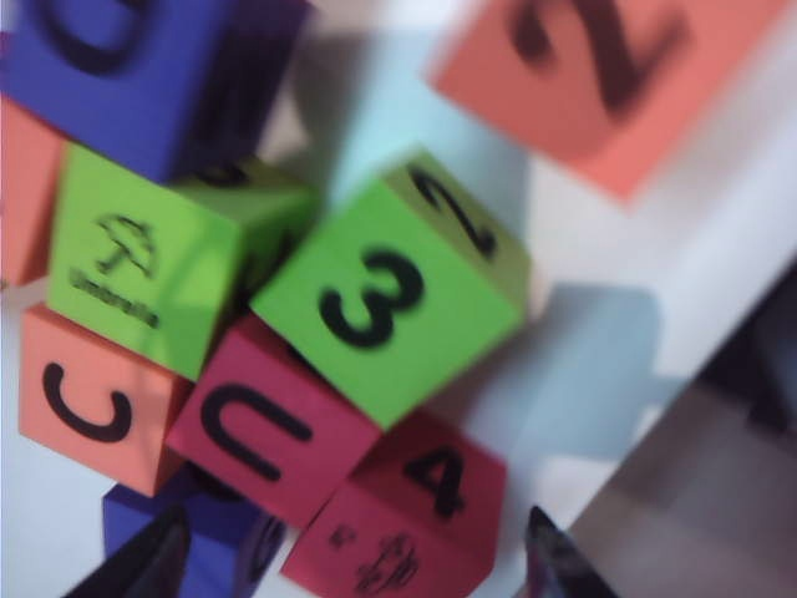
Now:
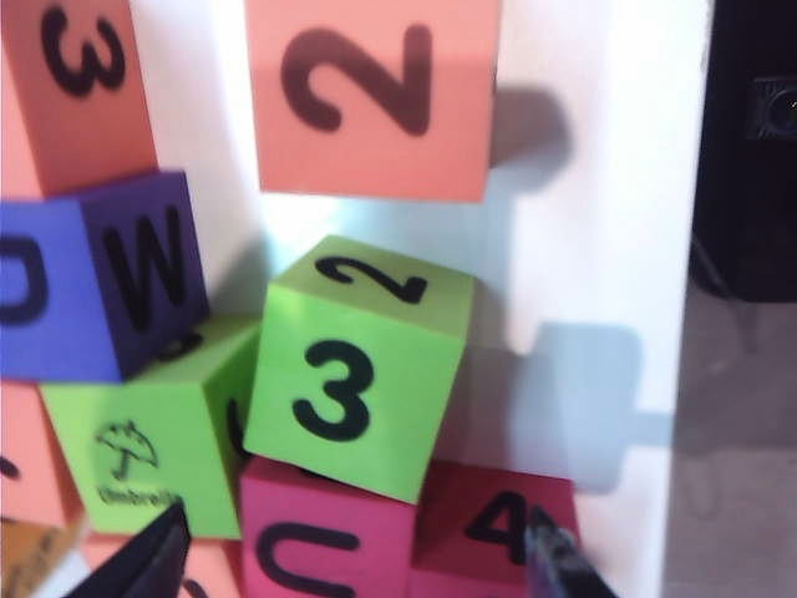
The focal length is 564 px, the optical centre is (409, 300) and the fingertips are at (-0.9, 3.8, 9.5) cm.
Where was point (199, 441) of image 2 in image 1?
[207, 277]
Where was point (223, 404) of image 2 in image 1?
[243, 254]
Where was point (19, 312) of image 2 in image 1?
[94, 56]
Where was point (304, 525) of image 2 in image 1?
[268, 399]
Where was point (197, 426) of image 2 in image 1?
[213, 263]
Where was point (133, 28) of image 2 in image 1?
out of view
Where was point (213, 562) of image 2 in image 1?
[155, 390]
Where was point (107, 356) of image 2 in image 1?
[158, 151]
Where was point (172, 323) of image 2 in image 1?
[225, 149]
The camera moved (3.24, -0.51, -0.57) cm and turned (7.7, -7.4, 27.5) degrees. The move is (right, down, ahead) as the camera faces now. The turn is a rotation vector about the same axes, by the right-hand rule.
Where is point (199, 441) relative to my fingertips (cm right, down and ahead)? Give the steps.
In image 1: (207, 277)
Lens distortion: small
Without the rotation = (207, 277) rotated by (-7.7, 7.4, -27.5) degrees = (311, 427)
Shift in x = 311 - 199 = 112 px
Pixels from centre = 311 - 409 = -98 px
Depth = (focal length · move right - pixels from centre · move ahead) / shift = (564 · 3.24 - (-98) · (-0.57)) / 112 = (1827.36 - 55.86) / 112 = 1771.5 / 112 = 15.8 cm
Right of the camera = (x - centre x) · depth / focal length = (199 - 409) · 15.8 / 564 = -5.9 cm
Down from the camera = (y - centre y) · depth / focal length = (441 - 300) · 15.8 / 564 = 4.0 cm
Offset = (right, down, depth) - fingertips = (-5.9, 4.0, 15.8) - (-0.9, 3.8, 9.5) = (-5.0, 0.2, 6.3) cm
Between the fingers? no
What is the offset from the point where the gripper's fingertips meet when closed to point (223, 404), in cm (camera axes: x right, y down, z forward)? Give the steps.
In image 1: (243, 254)
Lens distortion: small
Without the rotation = (243, 254) rotated by (-7.7, 7.4, -27.5) degrees = (332, 391)
Shift in x = 332 - 223 = 109 px
Pixels from centre = 332 - 409 = -77 px
Depth = (focal length · move right - pixels from centre · move ahead) / shift = (564 · 3.24 - (-77) · (-0.57)) / 109 = (1827.36 - 43.89) / 109 = 1783.47 / 109 = 16.4 cm
Right of the camera = (x - centre x) · depth / focal length = (223 - 409) · 16.4 / 564 = -5.4 cm
Down from the camera = (y - centre y) · depth / focal length = (404 - 300) · 16.4 / 564 = 3.0 cm
Offset = (right, down, depth) - fingertips = (-5.4, 3.0, 16.4) - (-0.9, 3.8, 9.5) = (-4.5, -0.8, 6.9) cm
Between the fingers? no
